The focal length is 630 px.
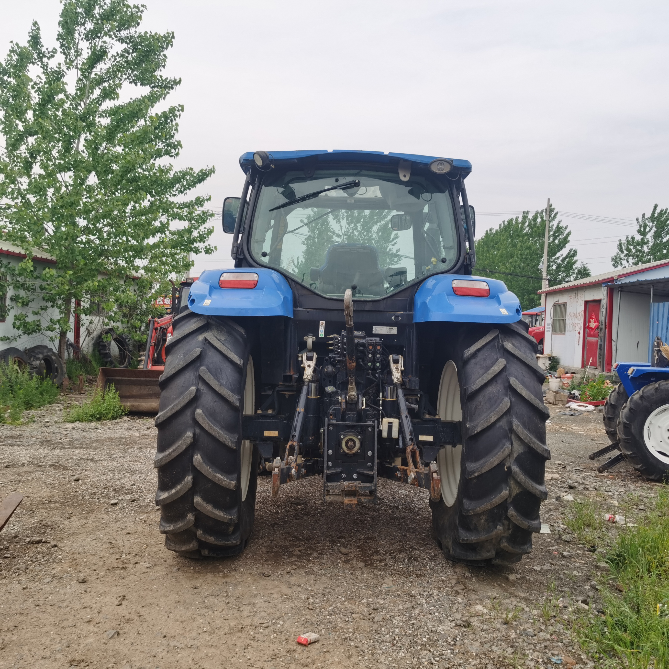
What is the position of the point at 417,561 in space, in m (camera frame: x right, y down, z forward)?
(0.47, 1.29, 3.59)

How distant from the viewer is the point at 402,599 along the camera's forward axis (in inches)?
121

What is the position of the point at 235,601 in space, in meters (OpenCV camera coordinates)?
(-0.47, 1.26, 2.98)

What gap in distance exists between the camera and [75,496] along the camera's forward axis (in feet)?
16.2

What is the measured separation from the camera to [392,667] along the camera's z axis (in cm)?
245

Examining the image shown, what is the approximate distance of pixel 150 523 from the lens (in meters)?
4.25

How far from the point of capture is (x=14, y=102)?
12.4 m

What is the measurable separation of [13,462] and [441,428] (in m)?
4.63

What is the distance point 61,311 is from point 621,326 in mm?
12946

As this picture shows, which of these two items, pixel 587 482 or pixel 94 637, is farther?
pixel 587 482

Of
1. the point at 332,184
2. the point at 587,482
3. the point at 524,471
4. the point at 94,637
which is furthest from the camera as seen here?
the point at 587,482

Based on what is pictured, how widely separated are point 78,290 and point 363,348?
31.6ft

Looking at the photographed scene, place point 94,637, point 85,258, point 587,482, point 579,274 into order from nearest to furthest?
point 94,637 → point 587,482 → point 85,258 → point 579,274

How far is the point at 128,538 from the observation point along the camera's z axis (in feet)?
12.9

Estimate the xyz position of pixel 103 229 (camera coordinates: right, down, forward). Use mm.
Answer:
(-4386, -1995, 11992)

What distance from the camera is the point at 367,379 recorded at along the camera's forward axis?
366cm

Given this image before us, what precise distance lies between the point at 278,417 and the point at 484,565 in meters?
1.40

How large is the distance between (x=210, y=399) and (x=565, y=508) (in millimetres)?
3161

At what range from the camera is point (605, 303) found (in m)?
16.0

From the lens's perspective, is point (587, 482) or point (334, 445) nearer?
point (334, 445)

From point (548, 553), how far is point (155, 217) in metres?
10.5

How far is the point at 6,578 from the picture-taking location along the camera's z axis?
3266 millimetres

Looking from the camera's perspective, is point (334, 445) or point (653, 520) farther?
point (653, 520)
